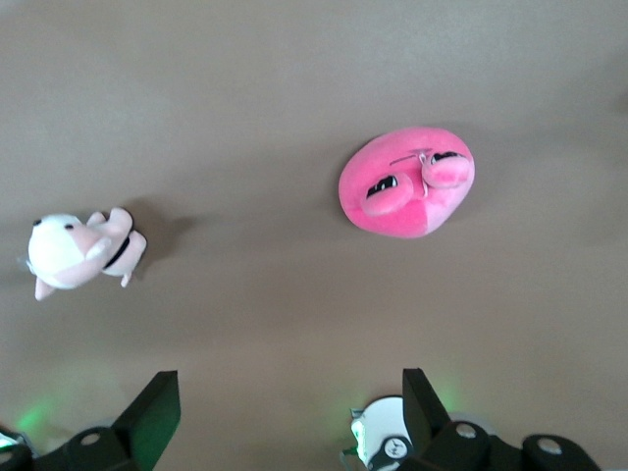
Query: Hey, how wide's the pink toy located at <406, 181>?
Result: 17.7 centimetres
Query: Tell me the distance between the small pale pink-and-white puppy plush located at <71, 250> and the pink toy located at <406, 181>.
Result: 50.2 centimetres
